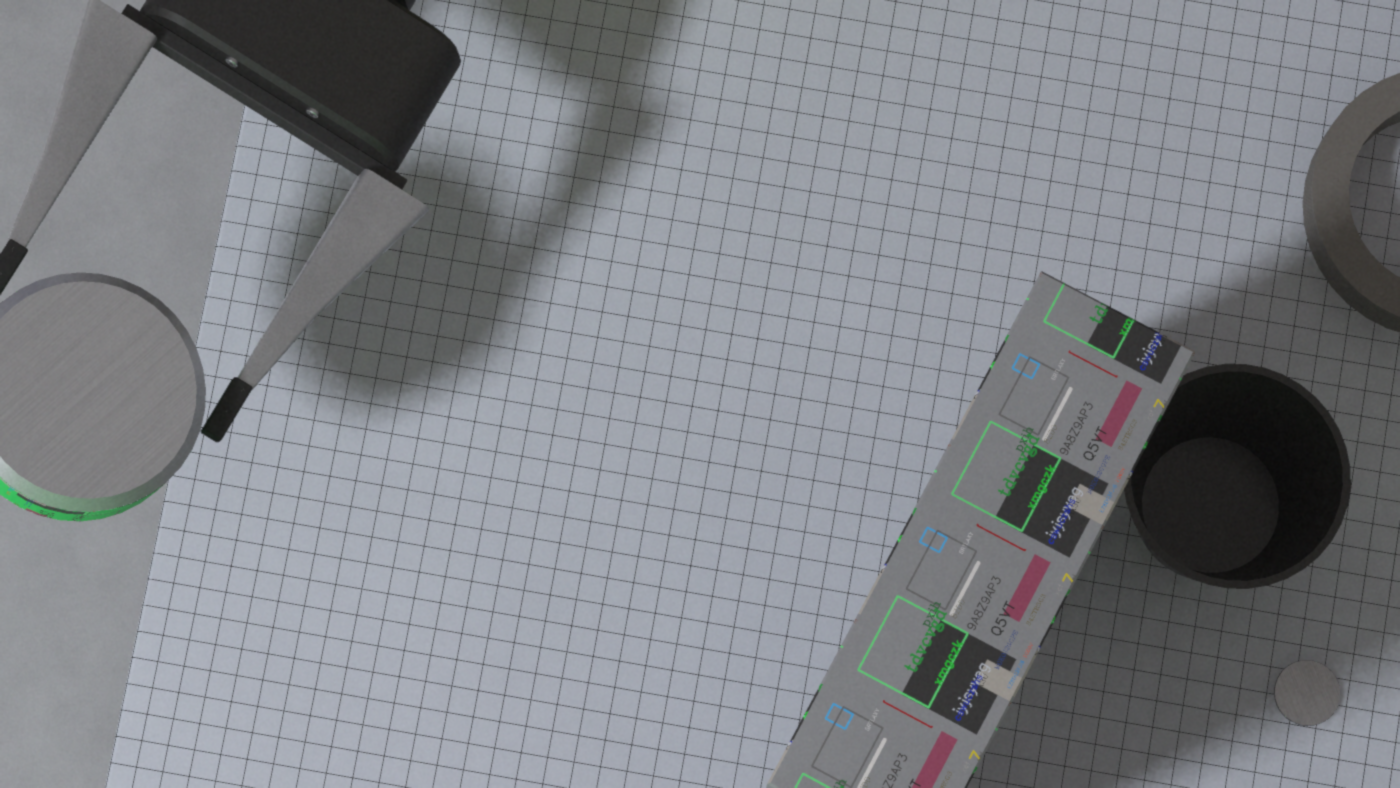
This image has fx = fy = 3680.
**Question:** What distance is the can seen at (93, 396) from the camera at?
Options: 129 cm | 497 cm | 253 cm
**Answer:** 129 cm

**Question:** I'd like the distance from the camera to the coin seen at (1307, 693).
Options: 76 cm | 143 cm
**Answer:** 143 cm

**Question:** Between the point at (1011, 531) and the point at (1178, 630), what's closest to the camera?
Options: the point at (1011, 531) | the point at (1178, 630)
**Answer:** the point at (1011, 531)

